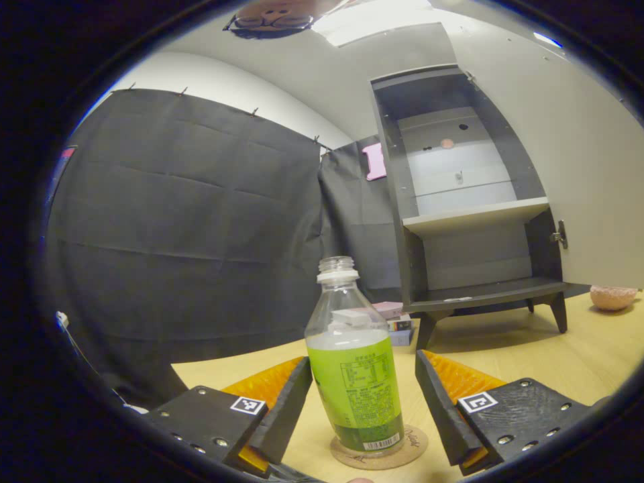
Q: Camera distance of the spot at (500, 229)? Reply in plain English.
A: The spot at (500, 229) appears at a camera distance of 55.1 cm.
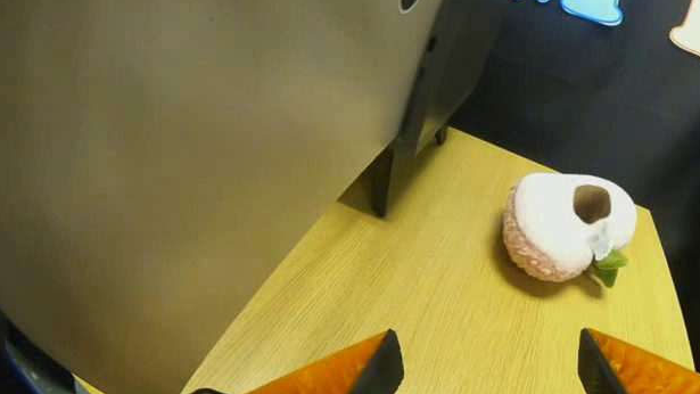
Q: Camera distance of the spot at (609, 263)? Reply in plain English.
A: The spot at (609, 263) appears at a camera distance of 32.5 cm.
